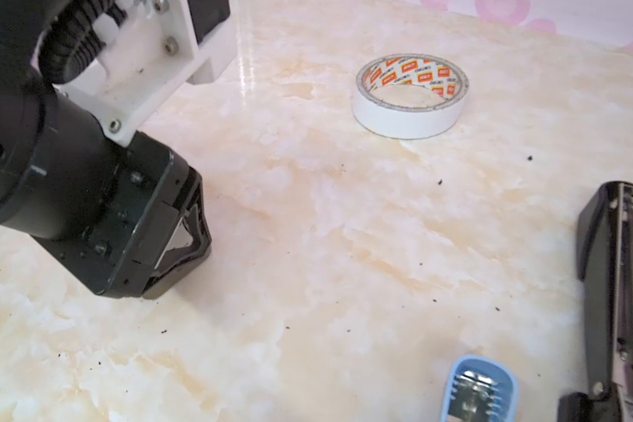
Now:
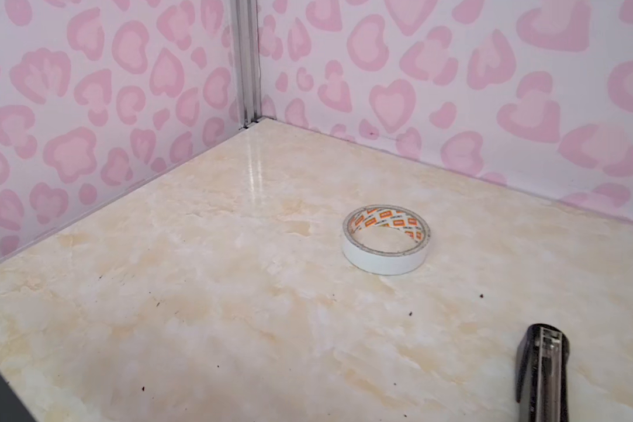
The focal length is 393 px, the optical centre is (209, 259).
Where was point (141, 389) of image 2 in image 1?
hidden
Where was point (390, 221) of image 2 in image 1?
[414, 76]
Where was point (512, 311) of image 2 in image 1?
[570, 175]
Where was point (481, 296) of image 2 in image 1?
[530, 159]
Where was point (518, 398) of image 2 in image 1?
[582, 274]
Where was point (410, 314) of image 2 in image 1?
[439, 182]
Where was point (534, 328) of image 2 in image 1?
[609, 187]
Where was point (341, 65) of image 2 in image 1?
out of view
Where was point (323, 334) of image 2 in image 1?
[329, 209]
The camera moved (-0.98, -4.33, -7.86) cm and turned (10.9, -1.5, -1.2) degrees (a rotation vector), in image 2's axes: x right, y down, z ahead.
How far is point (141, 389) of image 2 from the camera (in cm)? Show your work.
In image 1: hidden, so can't triangulate
Depth by eye ≈ 36.0 cm
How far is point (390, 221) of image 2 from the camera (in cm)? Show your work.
In image 1: (414, 76)
Lens distortion: small, but non-square pixels can throw off triangulation
Depth by eye ≈ 46.9 cm
